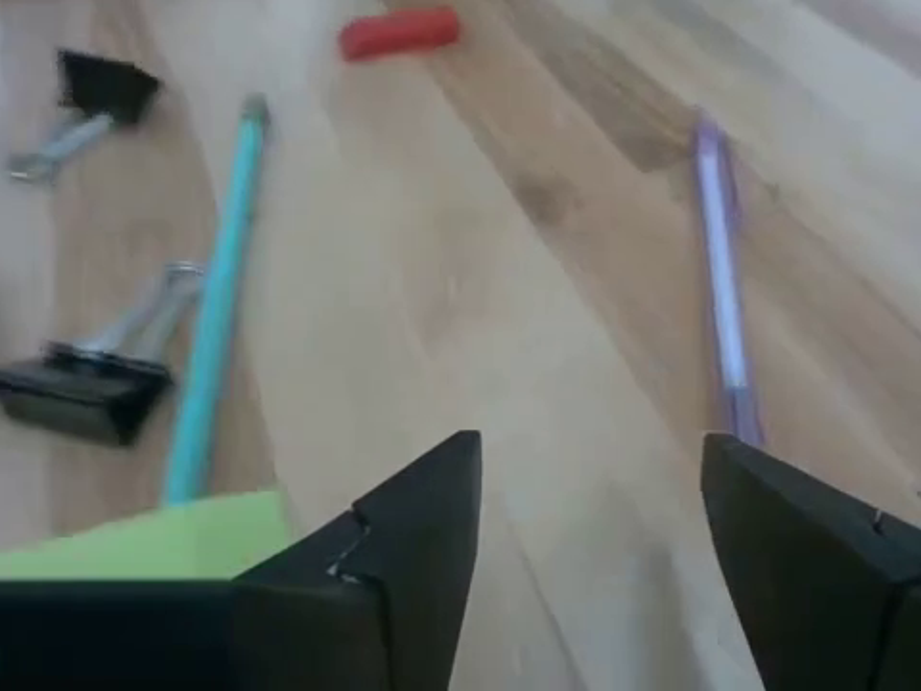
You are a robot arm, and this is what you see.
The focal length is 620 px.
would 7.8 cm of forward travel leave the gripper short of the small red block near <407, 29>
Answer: Yes.
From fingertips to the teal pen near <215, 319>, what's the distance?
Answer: That's about 11.3 cm.
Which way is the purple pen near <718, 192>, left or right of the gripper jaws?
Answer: Hmm, right.
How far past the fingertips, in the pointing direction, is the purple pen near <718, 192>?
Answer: I'd say 10.5 cm.
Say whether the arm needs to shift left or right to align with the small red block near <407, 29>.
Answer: Left, that's it.
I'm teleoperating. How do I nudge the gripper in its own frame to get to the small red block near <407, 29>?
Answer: Shift 6.4 cm left, 8.9 cm up and 18.9 cm forward.
